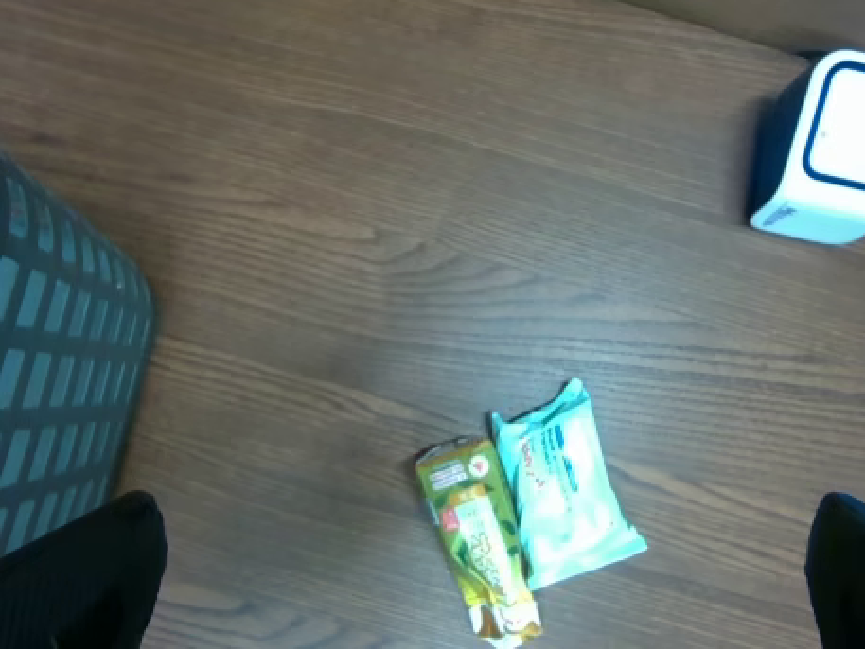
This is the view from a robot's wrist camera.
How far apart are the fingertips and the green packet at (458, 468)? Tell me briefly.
Looks like 32.8 cm.
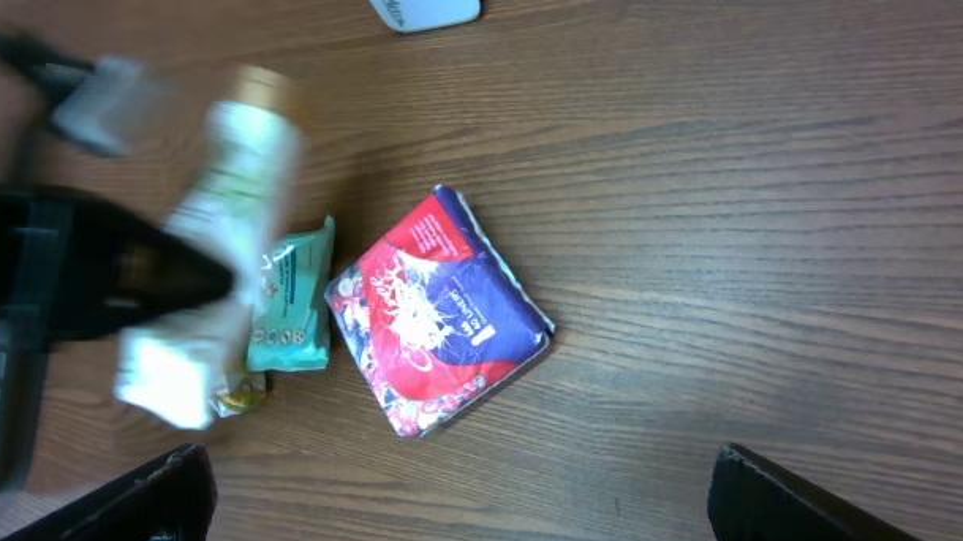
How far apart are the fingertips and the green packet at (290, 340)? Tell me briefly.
Looks like 35.7 cm.
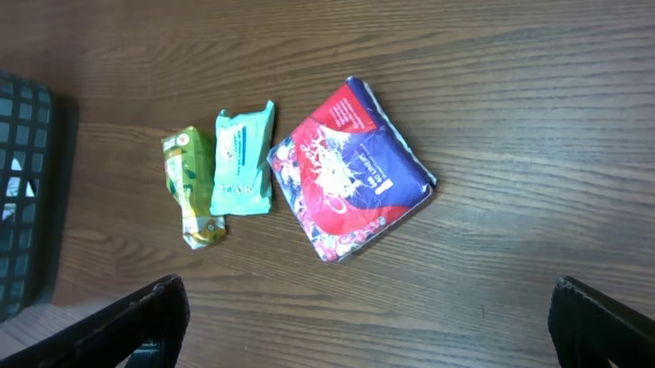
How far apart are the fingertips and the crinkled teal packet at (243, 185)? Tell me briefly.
Looks like 35.7 cm.
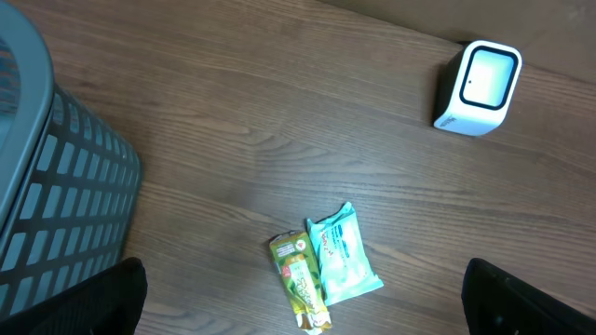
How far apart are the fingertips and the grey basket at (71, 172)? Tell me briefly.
Looks like 25.1 cm.
